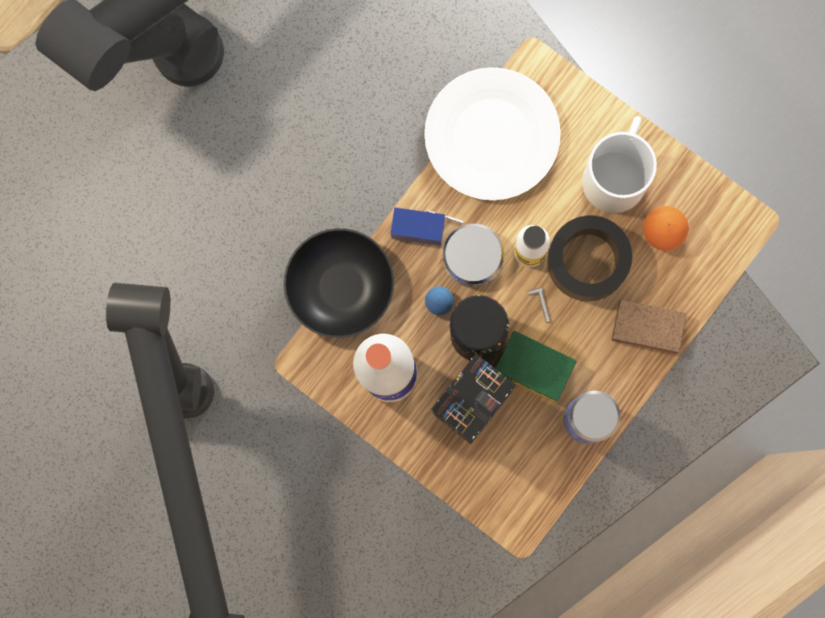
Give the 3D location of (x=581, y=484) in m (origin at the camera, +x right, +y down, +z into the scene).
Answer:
(0.232, 0.240, 1.995)

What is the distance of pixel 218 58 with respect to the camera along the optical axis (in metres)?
2.06

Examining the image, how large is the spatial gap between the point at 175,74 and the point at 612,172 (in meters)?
0.63

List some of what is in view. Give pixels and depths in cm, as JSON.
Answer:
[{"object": "plate", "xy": [492, 133], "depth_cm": 205.4}, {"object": "box", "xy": [648, 327], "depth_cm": 199.3}]

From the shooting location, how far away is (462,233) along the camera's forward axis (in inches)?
79.02

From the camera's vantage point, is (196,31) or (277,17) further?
(277,17)

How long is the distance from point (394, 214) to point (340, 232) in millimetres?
79

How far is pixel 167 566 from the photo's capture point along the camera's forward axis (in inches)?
78.81

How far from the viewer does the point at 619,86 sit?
9.536 feet

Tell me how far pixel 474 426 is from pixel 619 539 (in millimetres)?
1049

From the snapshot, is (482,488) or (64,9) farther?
(482,488)

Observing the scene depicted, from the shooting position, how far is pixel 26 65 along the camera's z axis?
2094mm

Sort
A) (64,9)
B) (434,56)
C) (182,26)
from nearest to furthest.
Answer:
(64,9), (182,26), (434,56)

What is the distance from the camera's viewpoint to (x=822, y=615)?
2770 millimetres

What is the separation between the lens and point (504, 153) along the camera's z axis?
6.727 feet

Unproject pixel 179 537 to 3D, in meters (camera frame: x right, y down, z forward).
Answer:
(-0.274, 0.268, 1.707)

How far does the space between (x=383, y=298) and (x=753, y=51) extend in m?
1.25

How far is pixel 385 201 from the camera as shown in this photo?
205.3 cm
